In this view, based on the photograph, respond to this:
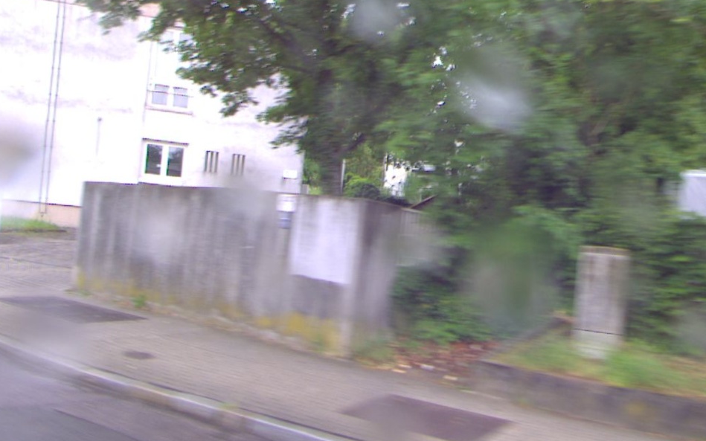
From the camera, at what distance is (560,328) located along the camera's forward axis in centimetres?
811

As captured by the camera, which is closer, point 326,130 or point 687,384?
point 687,384

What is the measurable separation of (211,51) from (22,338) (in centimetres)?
1039

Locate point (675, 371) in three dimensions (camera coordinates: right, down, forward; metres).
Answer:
(3.09, 1.39, 6.68)

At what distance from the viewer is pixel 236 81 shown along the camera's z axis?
1491cm

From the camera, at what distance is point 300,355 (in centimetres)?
853

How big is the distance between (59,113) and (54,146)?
1233mm

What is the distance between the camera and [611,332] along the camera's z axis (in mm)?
7325

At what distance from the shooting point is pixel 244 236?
9836 millimetres

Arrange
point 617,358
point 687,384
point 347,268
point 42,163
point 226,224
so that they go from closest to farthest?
1. point 687,384
2. point 617,358
3. point 347,268
4. point 226,224
5. point 42,163

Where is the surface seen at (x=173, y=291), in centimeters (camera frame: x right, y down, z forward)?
(-249, 98, 1071)

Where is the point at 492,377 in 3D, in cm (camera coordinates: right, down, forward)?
(138, 149, 708)

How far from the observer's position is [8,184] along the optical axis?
28.8 metres

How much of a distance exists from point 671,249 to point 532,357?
1862mm

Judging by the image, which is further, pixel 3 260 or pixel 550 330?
pixel 3 260

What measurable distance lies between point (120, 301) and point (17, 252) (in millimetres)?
8707

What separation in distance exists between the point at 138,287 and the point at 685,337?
25.3ft

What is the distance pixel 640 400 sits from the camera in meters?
6.21

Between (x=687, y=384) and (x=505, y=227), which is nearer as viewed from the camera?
(x=687, y=384)

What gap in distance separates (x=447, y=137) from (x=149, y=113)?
21563 mm

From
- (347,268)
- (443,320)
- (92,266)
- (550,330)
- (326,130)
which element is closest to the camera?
(550,330)

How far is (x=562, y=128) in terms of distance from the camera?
8754 mm

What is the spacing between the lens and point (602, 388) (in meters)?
6.39
